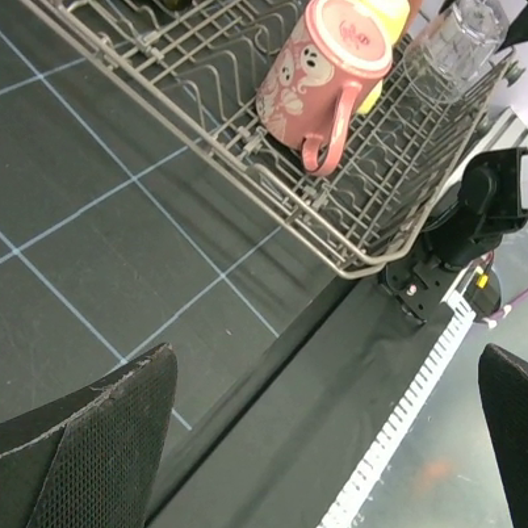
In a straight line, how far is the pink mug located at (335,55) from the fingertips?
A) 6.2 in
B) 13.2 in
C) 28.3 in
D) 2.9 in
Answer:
B
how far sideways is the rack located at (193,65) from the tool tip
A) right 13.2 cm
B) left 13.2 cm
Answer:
B
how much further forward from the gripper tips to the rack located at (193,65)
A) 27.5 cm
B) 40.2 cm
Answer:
B
